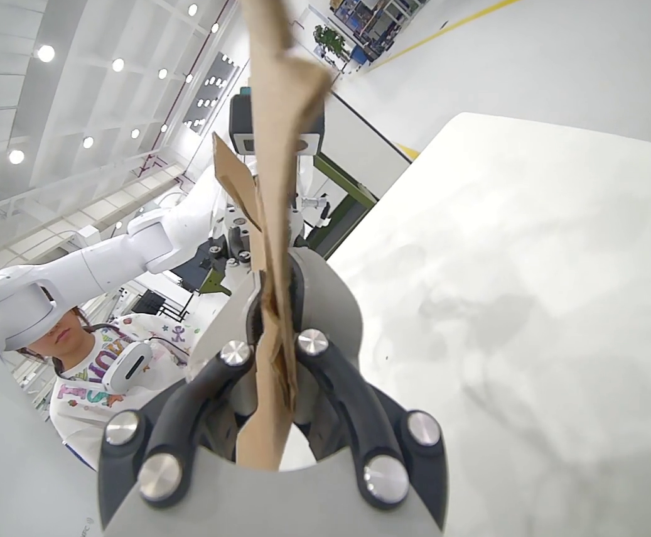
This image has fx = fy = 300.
Seen from the camera, pixel [491, 288] lies at a depth of 318 millimeters.
Seen from the camera, pixel [456, 44] lies at a depth of 2341 millimeters.
Seen from the camera, pixel [230, 68] lies at a depth of 5963 millimeters.
Seen from the camera, pixel [402, 476] lies at a depth of 58 millimeters.
Seen from the camera, pixel [79, 389] lies at a depth of 718 millimeters.
Seen from the camera, pixel [439, 228] lies at a depth of 439 millimeters.
